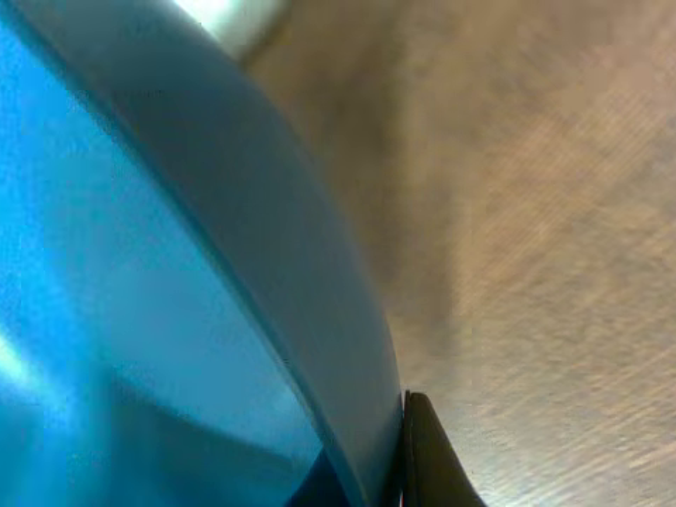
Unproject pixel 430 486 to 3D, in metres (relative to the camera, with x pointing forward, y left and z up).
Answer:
(0.061, -0.013, -0.032)

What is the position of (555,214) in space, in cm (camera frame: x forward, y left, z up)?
(17.0, -8.5, 1.5)

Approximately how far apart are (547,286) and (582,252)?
20 millimetres

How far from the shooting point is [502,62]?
17.4cm

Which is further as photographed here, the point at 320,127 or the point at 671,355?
the point at 320,127

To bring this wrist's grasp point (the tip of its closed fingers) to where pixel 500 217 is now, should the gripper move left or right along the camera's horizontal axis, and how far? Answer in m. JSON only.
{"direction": "right", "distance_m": 0.060}

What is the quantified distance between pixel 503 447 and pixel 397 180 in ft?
0.432

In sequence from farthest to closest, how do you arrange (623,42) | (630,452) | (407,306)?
(407,306) → (630,452) → (623,42)

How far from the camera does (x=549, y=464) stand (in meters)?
0.189

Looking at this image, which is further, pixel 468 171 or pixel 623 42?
pixel 468 171

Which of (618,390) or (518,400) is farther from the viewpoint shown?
(518,400)

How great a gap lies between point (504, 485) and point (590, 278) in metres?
0.107

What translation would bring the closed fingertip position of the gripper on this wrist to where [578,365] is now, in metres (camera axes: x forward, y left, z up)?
(0.080, -0.088, -0.010)

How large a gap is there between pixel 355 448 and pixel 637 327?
14.2 centimetres

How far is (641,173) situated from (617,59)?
40 millimetres

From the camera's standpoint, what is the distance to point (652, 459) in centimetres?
16.2

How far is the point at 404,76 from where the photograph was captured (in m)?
0.203

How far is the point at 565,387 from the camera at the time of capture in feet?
0.588

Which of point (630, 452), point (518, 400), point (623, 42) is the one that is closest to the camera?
point (623, 42)

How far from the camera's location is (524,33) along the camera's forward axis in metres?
0.166

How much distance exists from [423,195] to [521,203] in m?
0.046

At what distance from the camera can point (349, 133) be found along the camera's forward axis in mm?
228

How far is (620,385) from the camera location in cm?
16.5

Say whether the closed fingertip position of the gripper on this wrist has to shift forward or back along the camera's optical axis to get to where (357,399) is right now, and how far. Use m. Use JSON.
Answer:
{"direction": "back", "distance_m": 0.024}

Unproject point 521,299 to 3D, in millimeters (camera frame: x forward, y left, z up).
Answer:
(185, -77, -19)

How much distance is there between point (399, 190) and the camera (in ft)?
0.705

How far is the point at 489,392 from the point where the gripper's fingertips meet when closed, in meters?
0.127
